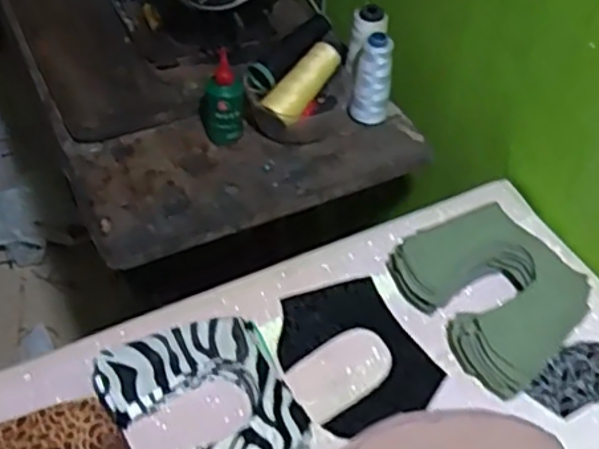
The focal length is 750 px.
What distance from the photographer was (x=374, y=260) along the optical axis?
2.372ft

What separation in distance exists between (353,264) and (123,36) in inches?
18.22

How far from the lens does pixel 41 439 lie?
612mm

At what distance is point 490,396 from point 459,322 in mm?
67

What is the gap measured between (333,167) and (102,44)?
34.7cm

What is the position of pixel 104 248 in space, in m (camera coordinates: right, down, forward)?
(-0.194, 0.022, 0.767)

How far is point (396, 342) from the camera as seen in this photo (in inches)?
26.89

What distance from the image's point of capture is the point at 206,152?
0.841 metres

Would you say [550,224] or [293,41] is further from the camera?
[293,41]

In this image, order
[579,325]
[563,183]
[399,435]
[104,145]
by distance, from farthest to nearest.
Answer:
[104,145]
[563,183]
[579,325]
[399,435]

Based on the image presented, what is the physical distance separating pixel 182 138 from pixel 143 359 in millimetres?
310

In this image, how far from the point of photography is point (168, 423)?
657mm

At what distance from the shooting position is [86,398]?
62.8 centimetres

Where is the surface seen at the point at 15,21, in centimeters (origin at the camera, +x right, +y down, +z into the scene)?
(-36.8, -26.4, 97.7)

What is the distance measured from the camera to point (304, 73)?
0.830 meters

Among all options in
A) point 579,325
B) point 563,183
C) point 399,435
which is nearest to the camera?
point 399,435

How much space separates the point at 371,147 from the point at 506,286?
0.774 feet

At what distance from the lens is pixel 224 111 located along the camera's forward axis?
81.5 centimetres

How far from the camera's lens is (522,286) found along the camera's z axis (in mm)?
708

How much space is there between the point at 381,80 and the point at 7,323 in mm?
1045

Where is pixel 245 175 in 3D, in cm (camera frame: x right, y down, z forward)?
(-5.8, -5.5, 82.8)

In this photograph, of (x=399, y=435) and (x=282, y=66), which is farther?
(x=282, y=66)

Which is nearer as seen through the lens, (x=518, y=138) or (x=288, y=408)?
(x=288, y=408)
